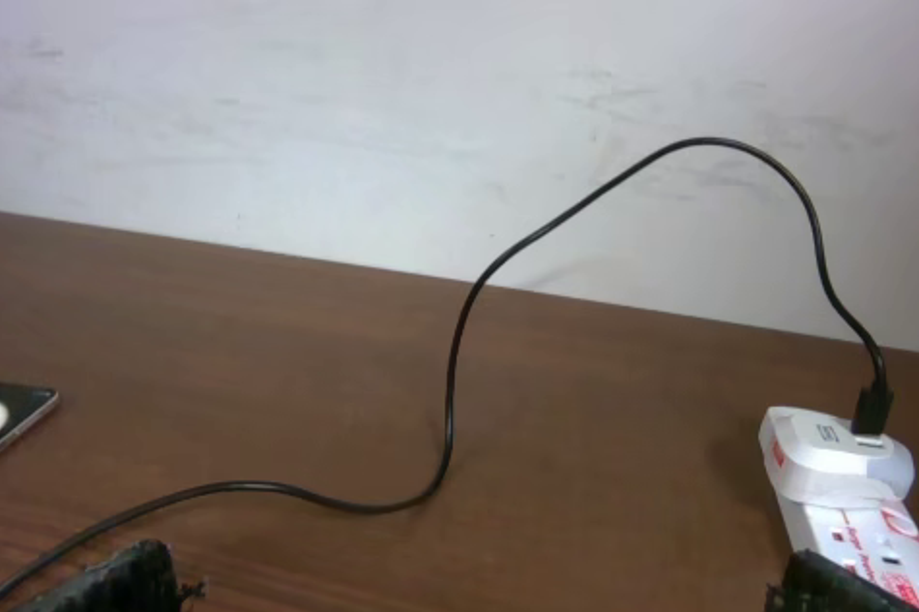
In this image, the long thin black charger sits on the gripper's right.
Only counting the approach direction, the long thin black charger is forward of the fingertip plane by 22.3 centimeters.
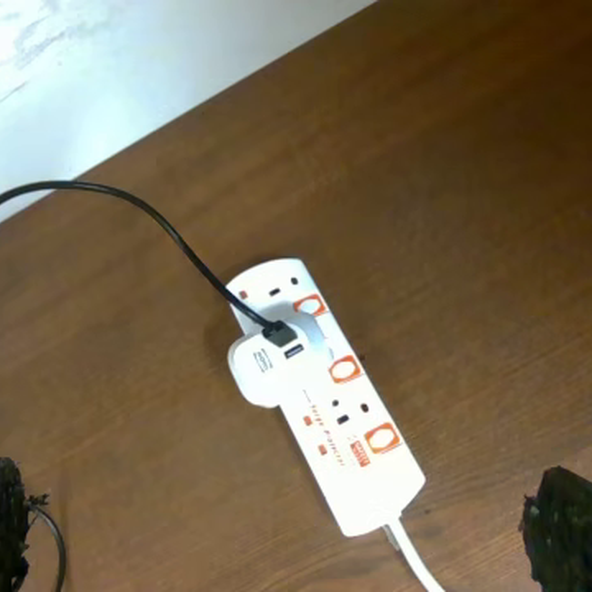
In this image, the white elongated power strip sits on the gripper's right.
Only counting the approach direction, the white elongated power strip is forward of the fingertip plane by 20.2 centimeters.
